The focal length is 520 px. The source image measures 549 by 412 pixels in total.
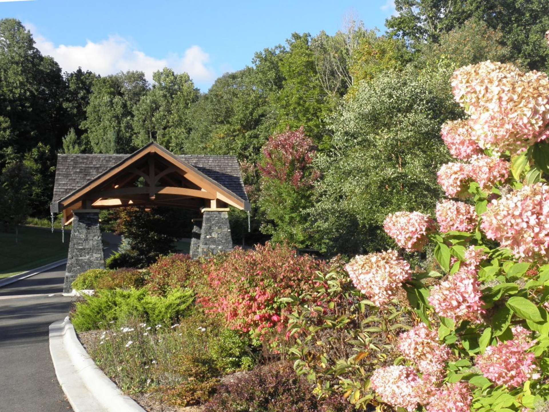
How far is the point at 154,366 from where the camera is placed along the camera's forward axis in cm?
652

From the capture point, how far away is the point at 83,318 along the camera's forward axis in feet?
30.2

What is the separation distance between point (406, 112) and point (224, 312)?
1240 cm

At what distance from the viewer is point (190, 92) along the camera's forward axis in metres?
51.8

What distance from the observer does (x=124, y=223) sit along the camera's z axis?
21.2 m

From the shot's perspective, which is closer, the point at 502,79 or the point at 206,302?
the point at 502,79

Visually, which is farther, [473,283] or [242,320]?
[242,320]

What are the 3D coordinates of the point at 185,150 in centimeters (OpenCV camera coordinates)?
(-746, -466, 4316)

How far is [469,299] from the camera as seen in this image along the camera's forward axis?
248cm

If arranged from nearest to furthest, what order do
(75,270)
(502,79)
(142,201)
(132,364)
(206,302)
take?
(502,79)
(132,364)
(206,302)
(75,270)
(142,201)

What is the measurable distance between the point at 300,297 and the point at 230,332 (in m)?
1.14

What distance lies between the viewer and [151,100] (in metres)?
51.9

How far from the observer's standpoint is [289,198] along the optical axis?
22.6m

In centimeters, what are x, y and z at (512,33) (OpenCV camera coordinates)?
(1638, -1182, 3541)

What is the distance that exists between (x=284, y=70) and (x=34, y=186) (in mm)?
21995

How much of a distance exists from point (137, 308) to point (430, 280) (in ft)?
16.1

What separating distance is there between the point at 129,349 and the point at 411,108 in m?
13.5

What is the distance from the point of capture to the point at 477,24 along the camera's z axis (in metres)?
31.6

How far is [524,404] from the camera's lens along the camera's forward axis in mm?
2539

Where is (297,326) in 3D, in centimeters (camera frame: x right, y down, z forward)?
(26, 136, 583)

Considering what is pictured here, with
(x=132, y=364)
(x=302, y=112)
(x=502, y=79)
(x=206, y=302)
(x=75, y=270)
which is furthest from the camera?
(x=302, y=112)

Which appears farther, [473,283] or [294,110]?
[294,110]

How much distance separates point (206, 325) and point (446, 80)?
1669 cm
